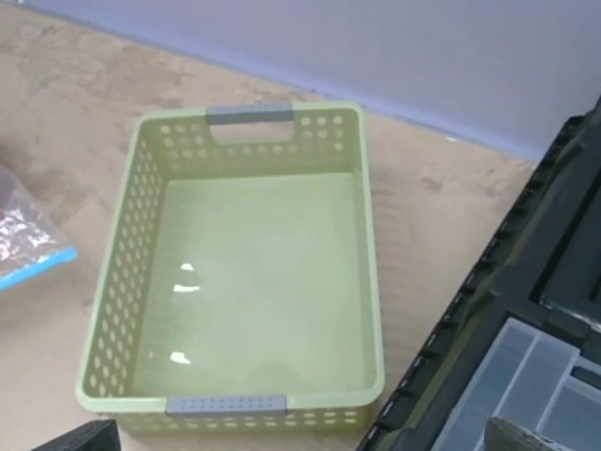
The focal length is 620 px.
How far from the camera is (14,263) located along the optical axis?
1.835 ft

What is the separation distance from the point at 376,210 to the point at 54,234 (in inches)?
12.08

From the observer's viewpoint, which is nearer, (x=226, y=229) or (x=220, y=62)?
(x=226, y=229)

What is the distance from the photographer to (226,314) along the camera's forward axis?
0.537 m

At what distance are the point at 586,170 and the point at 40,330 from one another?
453mm

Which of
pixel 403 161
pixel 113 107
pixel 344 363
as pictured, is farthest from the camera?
pixel 113 107

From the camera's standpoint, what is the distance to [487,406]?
0.259 meters

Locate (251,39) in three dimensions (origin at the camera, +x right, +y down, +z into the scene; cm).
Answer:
(-5.6, -21.3, 73.0)

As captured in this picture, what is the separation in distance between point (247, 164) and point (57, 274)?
0.685ft

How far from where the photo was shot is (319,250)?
57.3cm

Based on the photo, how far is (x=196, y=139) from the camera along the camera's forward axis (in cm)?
60.1

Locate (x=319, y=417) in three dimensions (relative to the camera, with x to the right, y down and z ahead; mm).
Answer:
(13, 137, 434)

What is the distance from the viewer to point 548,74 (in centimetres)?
57.1

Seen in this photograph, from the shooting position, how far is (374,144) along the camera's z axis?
2.171 feet

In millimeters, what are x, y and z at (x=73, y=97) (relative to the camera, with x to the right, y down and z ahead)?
(-266, -149, 741)

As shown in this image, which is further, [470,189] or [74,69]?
[74,69]

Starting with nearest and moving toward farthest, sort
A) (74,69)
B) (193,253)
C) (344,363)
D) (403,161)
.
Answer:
(344,363) < (193,253) < (403,161) < (74,69)

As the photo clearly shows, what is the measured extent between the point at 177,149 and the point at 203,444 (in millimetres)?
284

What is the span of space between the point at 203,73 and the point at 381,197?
0.932 ft

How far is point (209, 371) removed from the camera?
505mm

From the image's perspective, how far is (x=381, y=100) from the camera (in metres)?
0.693

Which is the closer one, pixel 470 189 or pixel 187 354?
pixel 187 354

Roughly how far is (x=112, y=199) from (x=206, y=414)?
306 millimetres
